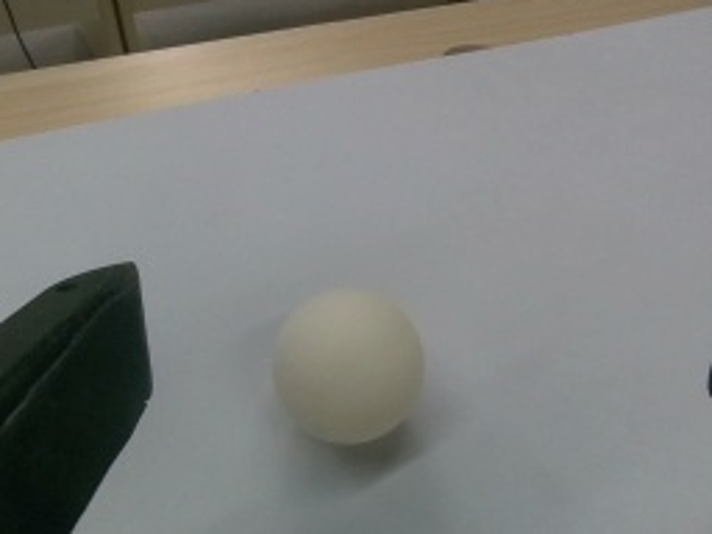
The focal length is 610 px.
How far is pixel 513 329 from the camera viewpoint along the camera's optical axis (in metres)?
0.197

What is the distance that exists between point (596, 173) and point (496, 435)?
0.461 feet

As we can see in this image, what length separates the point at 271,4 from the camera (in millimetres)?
1422

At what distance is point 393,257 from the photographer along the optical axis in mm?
217

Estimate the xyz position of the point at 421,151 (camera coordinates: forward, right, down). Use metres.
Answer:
(0.263, 0.029, -0.051)

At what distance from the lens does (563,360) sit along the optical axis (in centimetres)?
19.0

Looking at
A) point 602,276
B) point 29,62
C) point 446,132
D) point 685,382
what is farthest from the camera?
point 29,62

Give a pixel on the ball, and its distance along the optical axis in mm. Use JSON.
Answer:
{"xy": [351, 365], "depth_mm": 146}

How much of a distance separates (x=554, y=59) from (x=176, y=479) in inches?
11.33

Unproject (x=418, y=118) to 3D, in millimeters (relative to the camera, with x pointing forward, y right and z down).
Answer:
(281, 29, -70)

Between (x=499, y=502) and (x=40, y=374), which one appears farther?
(x=499, y=502)

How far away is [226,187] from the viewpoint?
0.239m

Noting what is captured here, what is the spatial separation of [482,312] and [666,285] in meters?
0.071

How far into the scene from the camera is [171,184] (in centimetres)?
23.8

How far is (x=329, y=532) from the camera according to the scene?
0.495ft

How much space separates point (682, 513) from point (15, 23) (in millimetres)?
1419

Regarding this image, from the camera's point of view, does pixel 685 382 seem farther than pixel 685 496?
Yes

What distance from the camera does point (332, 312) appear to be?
15.1cm
